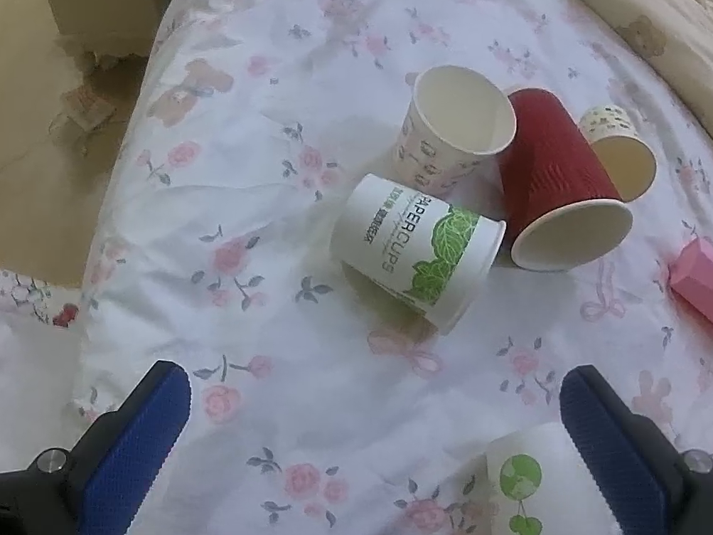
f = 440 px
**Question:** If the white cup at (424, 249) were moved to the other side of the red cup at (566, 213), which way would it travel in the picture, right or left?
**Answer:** right

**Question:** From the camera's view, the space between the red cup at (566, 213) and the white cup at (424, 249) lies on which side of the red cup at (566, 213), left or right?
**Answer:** left

